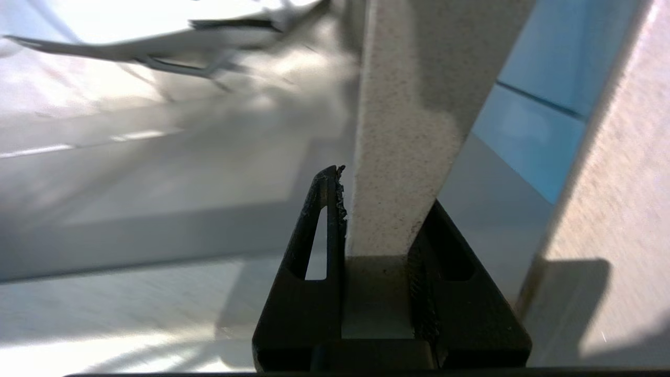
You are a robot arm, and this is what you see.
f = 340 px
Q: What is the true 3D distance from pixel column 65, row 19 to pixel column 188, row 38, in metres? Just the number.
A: 0.196
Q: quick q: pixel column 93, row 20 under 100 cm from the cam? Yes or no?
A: Yes
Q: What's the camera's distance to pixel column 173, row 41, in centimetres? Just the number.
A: 60.9
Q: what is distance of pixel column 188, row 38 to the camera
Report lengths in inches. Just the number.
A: 23.9
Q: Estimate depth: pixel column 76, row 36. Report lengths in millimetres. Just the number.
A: 581
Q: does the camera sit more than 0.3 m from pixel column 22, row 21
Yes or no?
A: Yes
